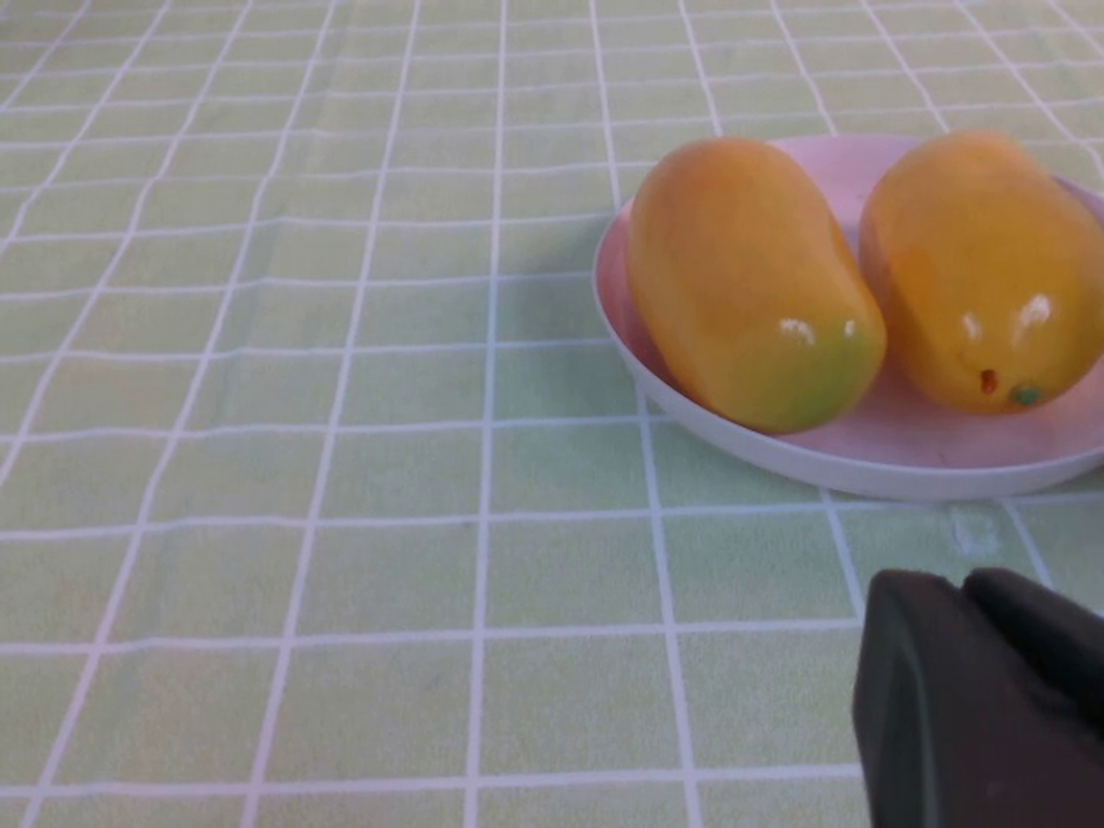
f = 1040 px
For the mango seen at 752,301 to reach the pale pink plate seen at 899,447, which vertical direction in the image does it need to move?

Down

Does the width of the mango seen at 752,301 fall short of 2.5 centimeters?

No

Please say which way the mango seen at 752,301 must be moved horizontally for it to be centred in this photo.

Left

